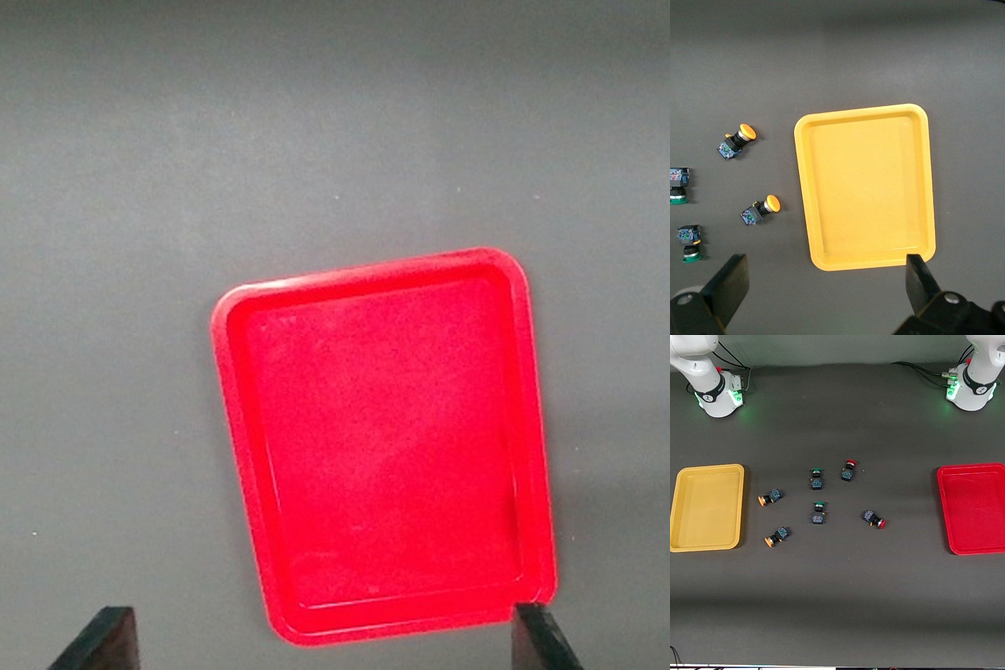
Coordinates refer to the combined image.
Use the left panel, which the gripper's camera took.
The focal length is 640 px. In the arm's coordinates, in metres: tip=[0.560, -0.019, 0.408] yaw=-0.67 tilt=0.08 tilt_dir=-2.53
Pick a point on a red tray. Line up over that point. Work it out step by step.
Red tray: pixel (389, 446)
Where the gripper would land: (366, 398)
Offset right in the image: about 0.021 m
Offset up in the image: about -0.044 m
Image right, in the arm's axes = (cos(yaw), sin(yaw)) = (cos(-0.67), sin(-0.67)) = (0.784, -0.621)
Image up, in the arm's axes = (-sin(yaw), cos(yaw)) = (0.621, 0.784)
Move = offset right * image right + offset up * image up = 0.021 * (0.784, -0.621) + (-0.044) * (0.621, 0.784) = (-0.011, -0.048) m
Target = tip + move = (0.560, -0.019) + (-0.011, -0.048) = (0.549, -0.067) m
Distance to move = sqrt((-0.011)^2 + (-0.048)^2) = 0.049 m
Lined up already (within 0.02 m)? 0.049 >= 0.02, so no
